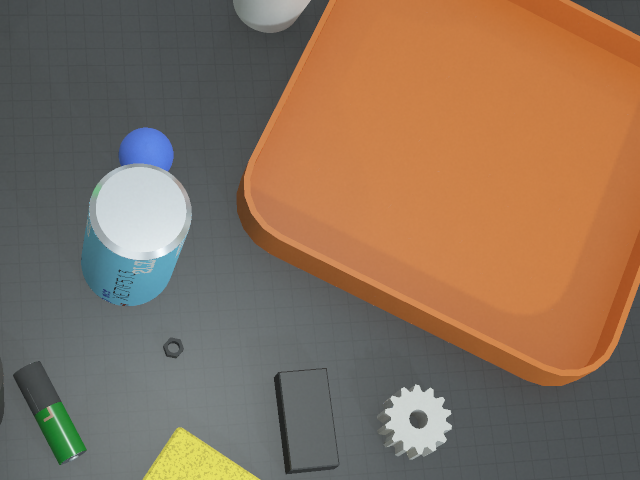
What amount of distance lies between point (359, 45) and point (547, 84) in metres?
0.16

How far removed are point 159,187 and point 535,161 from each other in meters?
0.34

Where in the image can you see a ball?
(146, 149)

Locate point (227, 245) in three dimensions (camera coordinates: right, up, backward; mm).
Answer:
(-68, -4, -1016)

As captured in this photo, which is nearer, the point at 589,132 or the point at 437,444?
the point at 437,444

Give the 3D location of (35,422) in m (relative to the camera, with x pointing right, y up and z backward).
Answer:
(-0.196, -0.126, -0.948)

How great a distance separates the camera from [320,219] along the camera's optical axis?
3.395 ft

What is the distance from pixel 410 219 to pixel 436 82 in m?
0.12

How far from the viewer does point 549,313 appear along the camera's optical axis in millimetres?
1050

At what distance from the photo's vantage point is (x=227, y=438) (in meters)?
0.97

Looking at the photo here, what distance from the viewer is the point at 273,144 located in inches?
41.16

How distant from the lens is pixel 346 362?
1008 mm

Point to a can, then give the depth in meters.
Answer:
[134, 233], 0.877 meters

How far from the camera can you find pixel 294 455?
95.8 centimetres

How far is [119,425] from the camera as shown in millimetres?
959

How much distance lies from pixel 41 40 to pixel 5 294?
0.20 m

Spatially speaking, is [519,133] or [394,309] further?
[519,133]

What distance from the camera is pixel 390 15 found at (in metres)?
1.10

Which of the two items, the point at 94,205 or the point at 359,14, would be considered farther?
the point at 359,14
